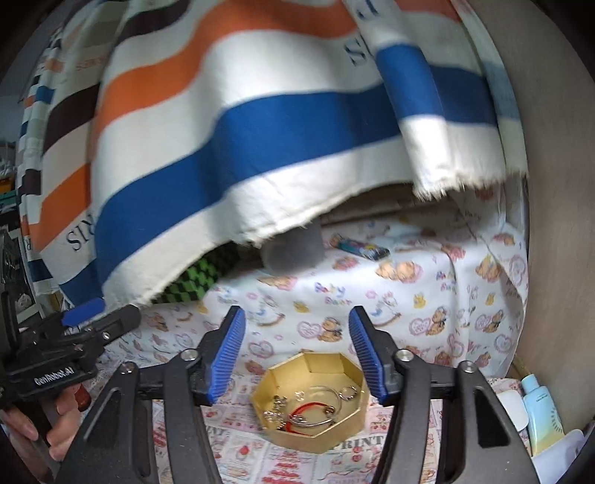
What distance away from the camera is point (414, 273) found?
21.1 centimetres

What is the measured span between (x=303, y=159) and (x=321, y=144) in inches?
0.97

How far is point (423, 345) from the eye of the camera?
0.762 ft

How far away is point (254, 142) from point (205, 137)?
80mm

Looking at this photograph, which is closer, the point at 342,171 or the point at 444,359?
the point at 342,171

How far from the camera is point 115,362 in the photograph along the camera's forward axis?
359 mm

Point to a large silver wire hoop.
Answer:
(322, 420)

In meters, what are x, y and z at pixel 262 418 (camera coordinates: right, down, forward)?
(-0.035, 0.170, 0.185)

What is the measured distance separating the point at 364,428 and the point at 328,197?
0.759 feet

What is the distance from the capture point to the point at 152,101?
0.17 metres

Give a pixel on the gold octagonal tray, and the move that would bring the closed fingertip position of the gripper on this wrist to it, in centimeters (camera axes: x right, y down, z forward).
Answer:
(353,413), offset (4.9, 10.9, 3.3)

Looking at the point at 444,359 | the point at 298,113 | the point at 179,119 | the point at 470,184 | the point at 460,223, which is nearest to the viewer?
the point at 470,184

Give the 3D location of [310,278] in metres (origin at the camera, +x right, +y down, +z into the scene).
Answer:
(0.014, 0.029, 0.240)

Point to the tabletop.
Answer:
[390,428]

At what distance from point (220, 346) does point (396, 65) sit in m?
0.20

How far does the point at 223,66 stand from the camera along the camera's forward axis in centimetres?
14.3

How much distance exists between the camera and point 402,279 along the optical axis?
0.21 metres

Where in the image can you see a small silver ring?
(349, 392)

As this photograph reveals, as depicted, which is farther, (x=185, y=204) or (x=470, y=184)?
(x=185, y=204)

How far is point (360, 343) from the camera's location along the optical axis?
8.9 cm

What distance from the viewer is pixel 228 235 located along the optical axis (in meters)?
0.23
